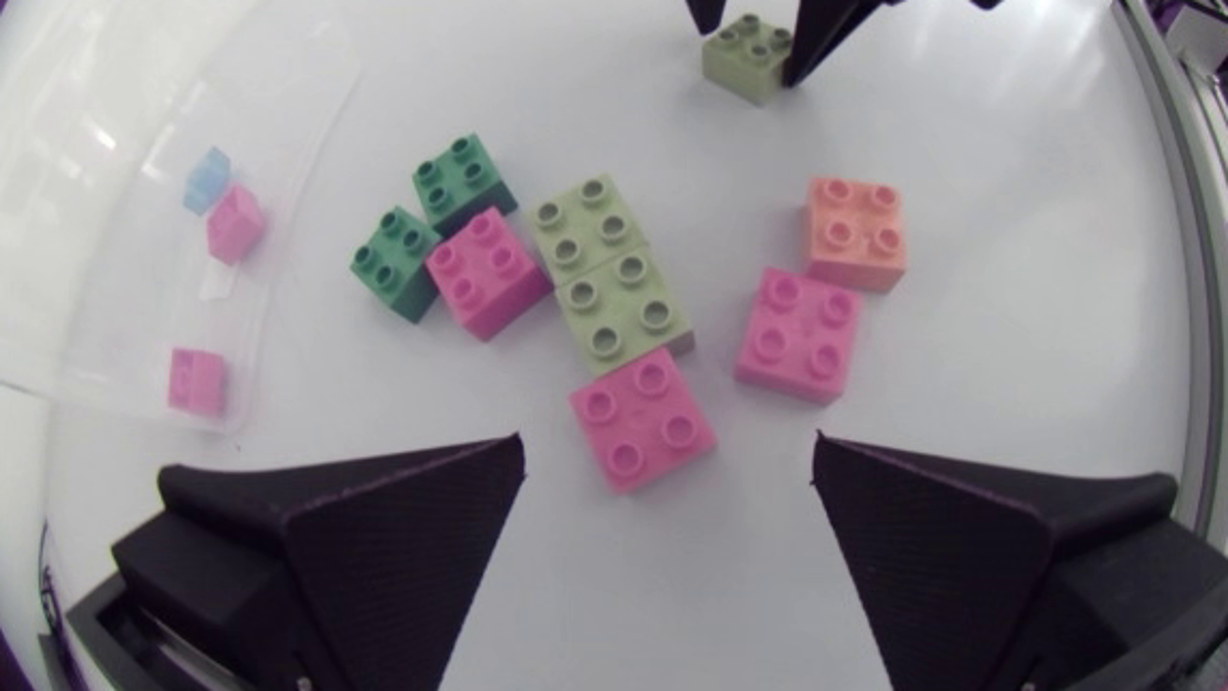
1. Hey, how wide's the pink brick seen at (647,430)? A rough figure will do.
0.03 metres
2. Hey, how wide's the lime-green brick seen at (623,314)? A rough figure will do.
0.03 metres
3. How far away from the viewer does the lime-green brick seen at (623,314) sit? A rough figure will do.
0.14 metres
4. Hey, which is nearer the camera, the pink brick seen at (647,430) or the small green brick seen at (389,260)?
the pink brick
